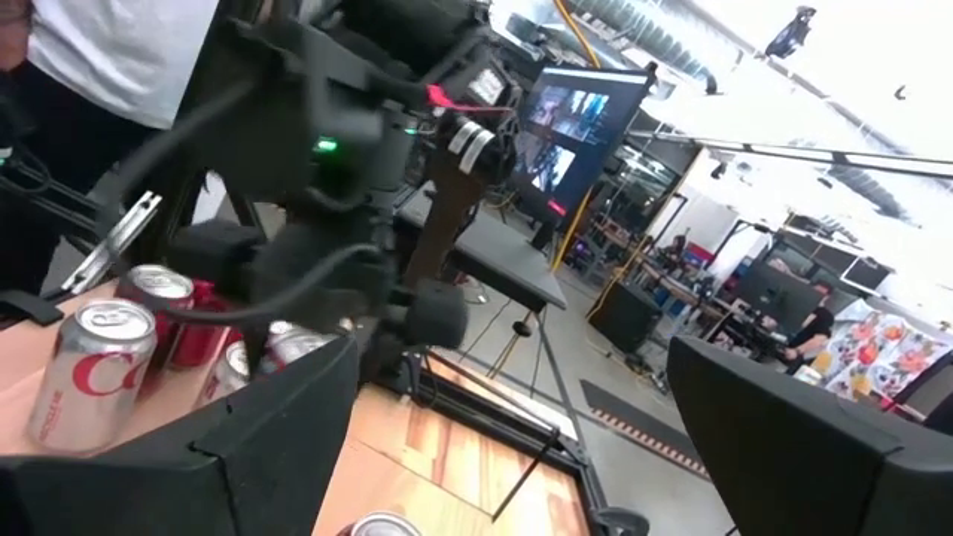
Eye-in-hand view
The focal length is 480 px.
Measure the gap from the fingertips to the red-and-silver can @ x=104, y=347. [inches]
15.5

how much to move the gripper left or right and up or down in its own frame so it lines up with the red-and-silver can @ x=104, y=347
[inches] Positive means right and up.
(-11.6, -5.1)

